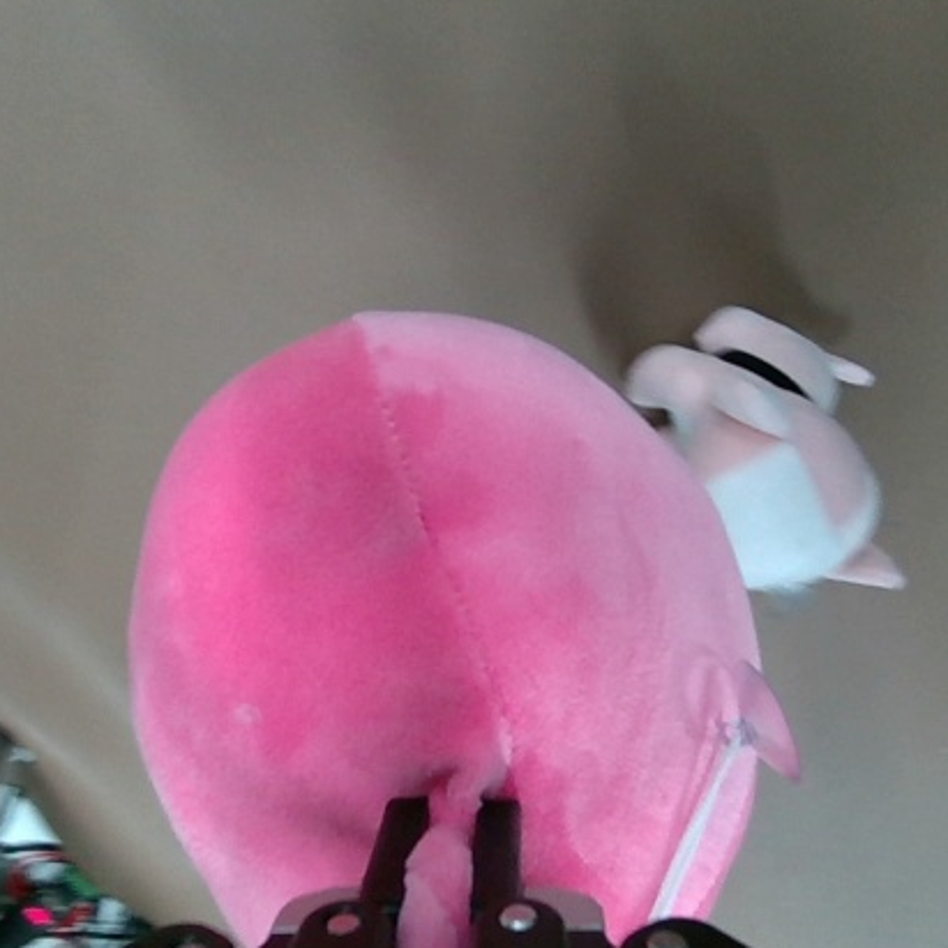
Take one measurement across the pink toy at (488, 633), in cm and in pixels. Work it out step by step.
True span ≈ 13.5 cm
Edges: (176, 824), (708, 500)
Span in the image = √((708 − 176)² + (824 − 500)²) = 623 px
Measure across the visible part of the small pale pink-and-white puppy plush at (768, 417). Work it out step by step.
True span ≈ 18.0 cm
Edges: (708, 321), (873, 585)
Span in the image = √((873 − 708)² + (585 − 321)²) = 311 px
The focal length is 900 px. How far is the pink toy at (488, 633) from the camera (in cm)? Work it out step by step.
Depth = focal length × true span ÷ span in the image = 900 × 13.5 ÷ 623 = 19.5 cm
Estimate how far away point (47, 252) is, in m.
0.458
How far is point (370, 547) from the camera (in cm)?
18.9
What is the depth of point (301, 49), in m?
0.431
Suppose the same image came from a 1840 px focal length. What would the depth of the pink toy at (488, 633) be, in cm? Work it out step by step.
Depth = focal length × true span ÷ span in the image = 1840 × 13.5 ÷ 623 = 39.9 cm
